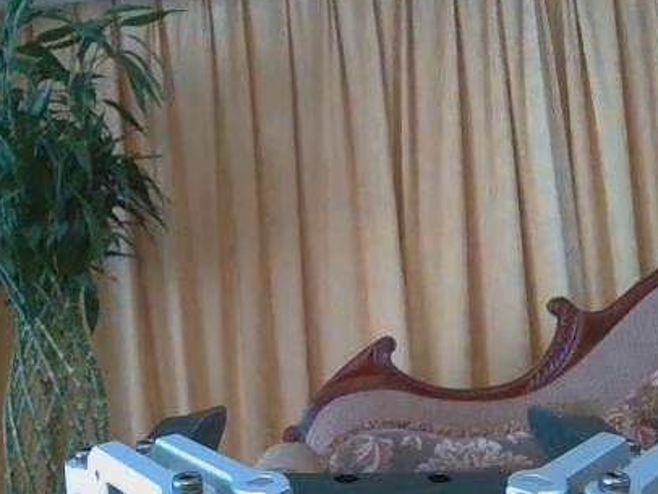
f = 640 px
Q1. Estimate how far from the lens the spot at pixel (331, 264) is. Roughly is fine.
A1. About 8 feet.

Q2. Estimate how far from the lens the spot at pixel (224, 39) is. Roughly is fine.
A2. About 9 feet.

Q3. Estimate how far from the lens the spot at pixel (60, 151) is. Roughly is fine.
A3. About 6 feet.

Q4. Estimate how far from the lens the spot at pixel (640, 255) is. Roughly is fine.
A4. About 8 feet.

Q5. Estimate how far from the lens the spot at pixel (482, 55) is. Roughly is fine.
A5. About 8 feet.

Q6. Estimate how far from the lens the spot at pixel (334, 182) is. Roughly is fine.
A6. About 9 feet.

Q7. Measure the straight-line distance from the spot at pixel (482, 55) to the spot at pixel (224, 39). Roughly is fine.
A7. About 3 feet.

